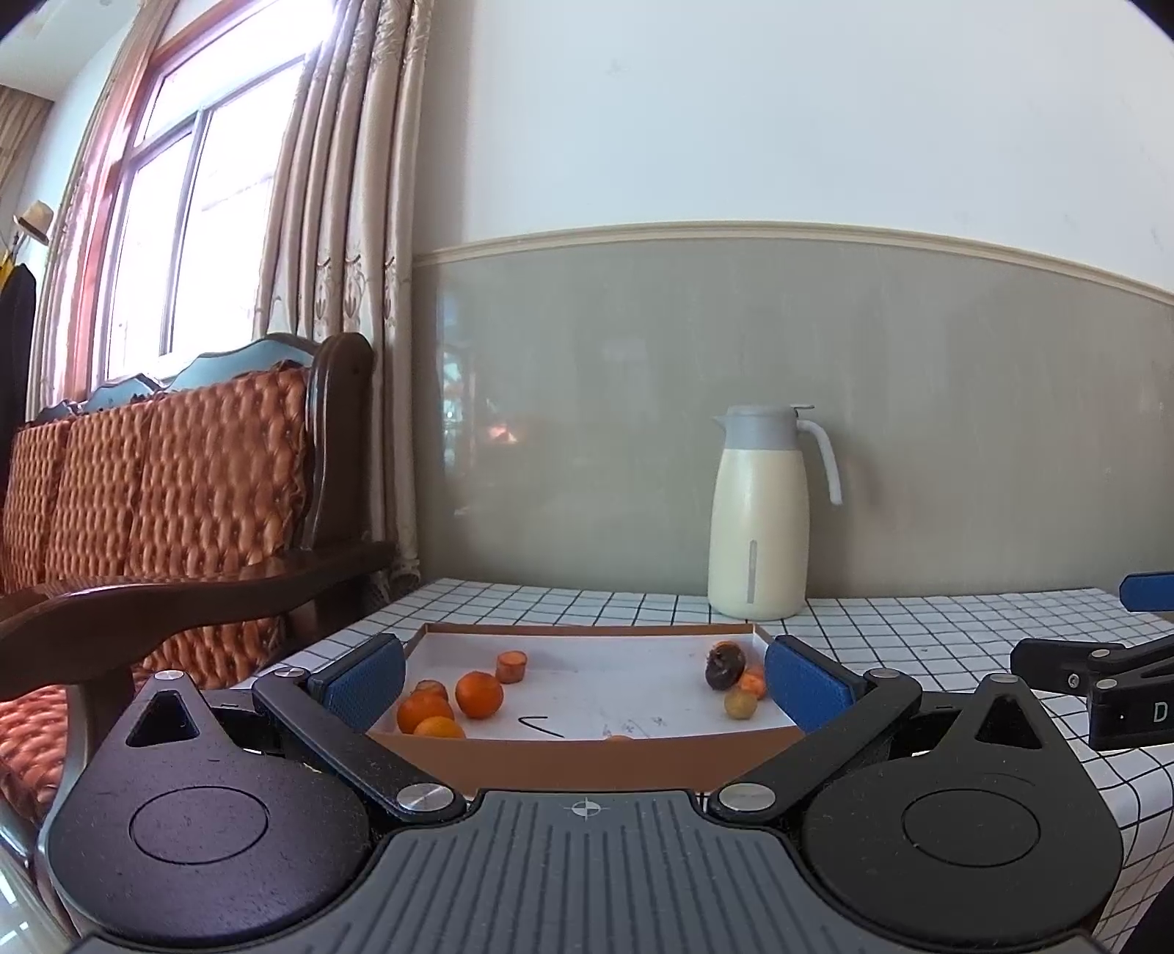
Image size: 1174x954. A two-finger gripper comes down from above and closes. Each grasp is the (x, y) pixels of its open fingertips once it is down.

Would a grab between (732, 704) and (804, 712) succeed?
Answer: No

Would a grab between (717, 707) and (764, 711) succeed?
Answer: Yes

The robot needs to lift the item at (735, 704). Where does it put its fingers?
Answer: [[700, 708], [779, 713]]

